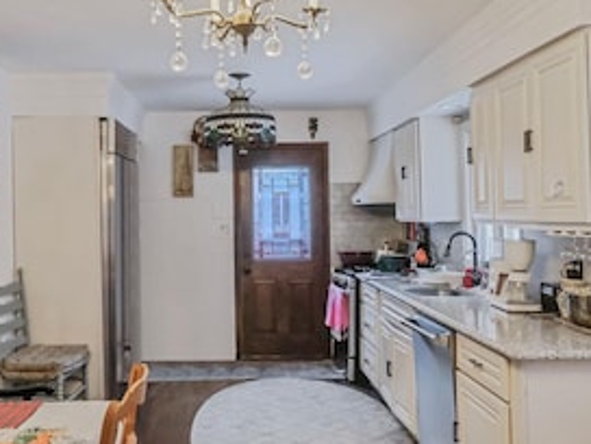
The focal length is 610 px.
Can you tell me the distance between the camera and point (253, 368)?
570cm

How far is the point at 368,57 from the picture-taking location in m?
4.07

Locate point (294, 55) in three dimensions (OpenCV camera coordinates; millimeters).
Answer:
(-25, -1090, 3963)

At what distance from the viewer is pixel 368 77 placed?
4717 millimetres

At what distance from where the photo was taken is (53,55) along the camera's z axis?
360 centimetres

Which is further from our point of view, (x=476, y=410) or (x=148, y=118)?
(x=148, y=118)

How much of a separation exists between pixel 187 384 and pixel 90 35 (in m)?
3.08

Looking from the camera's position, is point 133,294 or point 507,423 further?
point 133,294

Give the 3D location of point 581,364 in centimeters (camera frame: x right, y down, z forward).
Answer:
(105, 53, 245)

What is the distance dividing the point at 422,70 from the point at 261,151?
6.96 feet

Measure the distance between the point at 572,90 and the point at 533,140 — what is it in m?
0.38

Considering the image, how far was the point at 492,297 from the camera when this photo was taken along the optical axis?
354 cm

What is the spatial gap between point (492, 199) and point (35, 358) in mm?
2858

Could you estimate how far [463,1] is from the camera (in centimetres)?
300

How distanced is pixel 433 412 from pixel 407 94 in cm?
236

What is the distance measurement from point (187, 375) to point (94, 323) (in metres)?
1.50

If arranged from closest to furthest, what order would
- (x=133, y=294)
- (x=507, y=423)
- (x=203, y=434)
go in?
(x=507, y=423)
(x=203, y=434)
(x=133, y=294)

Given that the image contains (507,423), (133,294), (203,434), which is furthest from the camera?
(133,294)

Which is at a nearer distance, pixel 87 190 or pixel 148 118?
pixel 87 190

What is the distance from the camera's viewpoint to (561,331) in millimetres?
2787

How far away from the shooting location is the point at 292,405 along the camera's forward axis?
461 centimetres

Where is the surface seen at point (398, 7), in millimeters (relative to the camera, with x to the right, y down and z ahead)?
(496, -1066, 3056)

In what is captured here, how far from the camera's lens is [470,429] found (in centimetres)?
289
